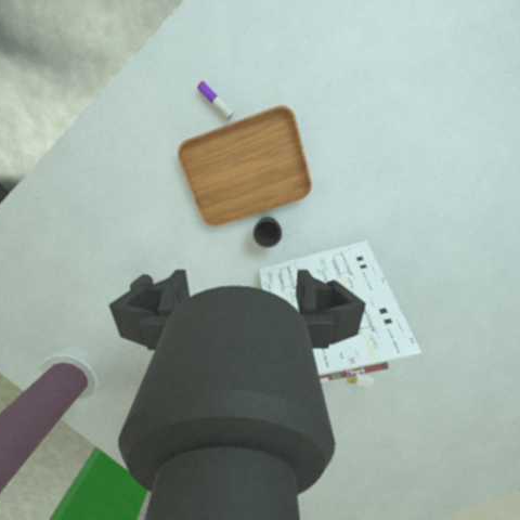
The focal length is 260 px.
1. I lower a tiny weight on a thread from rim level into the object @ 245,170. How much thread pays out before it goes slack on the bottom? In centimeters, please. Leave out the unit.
1.0
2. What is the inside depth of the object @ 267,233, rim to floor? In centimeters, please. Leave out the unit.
2.5
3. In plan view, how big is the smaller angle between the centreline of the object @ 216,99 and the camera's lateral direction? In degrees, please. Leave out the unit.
44
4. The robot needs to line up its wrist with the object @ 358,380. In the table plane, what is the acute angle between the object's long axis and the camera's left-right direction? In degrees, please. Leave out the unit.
6
